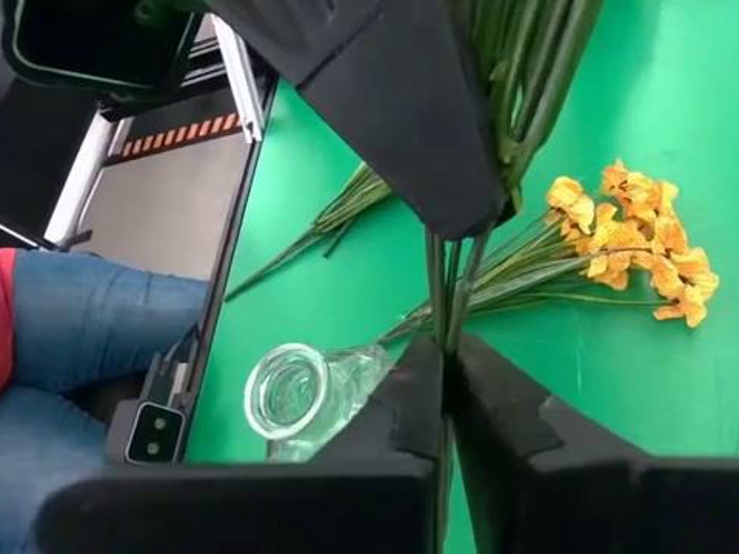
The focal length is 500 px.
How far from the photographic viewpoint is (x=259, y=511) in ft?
0.114

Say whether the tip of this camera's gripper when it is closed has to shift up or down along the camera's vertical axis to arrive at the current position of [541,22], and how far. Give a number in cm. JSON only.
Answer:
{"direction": "up", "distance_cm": 5.6}

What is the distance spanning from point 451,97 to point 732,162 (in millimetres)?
346

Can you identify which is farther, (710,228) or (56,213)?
(56,213)

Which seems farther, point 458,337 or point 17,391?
point 17,391

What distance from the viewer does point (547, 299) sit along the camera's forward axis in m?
0.328

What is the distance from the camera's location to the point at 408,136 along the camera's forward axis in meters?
0.072

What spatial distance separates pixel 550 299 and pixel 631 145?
0.136m

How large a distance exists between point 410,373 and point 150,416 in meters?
0.344

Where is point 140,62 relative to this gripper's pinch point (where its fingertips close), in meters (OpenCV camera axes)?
(-0.080, -0.079, 0.035)

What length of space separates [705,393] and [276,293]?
314 millimetres

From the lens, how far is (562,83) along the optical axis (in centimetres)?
7.7

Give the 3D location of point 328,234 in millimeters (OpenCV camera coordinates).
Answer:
(-35, -37, 435)

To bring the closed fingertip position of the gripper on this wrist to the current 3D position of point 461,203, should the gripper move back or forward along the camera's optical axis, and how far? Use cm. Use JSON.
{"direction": "back", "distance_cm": 3.3}

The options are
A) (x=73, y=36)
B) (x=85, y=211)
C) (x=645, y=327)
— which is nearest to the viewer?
(x=73, y=36)

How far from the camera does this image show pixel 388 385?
0.079 metres

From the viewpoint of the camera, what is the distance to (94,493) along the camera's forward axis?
0.113ft

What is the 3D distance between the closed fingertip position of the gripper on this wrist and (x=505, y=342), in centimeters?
23.5

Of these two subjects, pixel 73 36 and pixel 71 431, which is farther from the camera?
pixel 71 431

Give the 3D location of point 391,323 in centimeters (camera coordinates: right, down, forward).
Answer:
(1.7, 3.5, 37.0)

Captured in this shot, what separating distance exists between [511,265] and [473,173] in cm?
27.2

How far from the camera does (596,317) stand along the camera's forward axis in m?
0.312

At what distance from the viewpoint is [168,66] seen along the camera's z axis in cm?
15.1

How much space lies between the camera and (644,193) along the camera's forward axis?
1.004ft

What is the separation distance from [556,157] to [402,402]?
13.90 inches

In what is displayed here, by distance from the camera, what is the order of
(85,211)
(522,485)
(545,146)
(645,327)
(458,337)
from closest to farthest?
(522,485), (458,337), (645,327), (545,146), (85,211)

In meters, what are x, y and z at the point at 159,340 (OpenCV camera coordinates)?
(-0.326, 0.099, 0.790)
